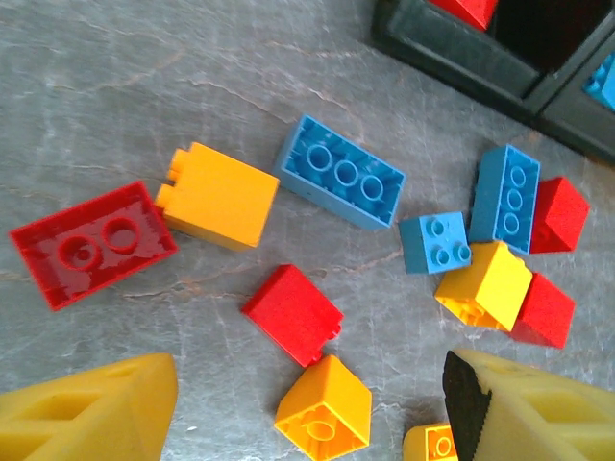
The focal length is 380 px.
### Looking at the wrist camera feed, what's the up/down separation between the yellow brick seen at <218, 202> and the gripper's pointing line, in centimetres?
up: 1.7 centimeters

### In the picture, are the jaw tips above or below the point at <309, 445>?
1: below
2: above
2

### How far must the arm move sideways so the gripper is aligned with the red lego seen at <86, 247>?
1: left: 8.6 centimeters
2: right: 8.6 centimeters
1

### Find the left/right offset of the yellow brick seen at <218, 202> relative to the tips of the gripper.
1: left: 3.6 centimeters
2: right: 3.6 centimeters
1

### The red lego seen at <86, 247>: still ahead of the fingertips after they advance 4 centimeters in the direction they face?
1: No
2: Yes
2

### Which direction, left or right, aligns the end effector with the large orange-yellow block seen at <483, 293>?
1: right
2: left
1

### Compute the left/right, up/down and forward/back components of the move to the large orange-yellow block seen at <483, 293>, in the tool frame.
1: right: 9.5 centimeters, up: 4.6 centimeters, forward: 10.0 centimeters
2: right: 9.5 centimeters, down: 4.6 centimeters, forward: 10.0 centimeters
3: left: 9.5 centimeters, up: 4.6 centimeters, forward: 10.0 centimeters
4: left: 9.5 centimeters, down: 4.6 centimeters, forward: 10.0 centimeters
2

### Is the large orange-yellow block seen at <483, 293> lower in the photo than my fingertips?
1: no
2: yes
1

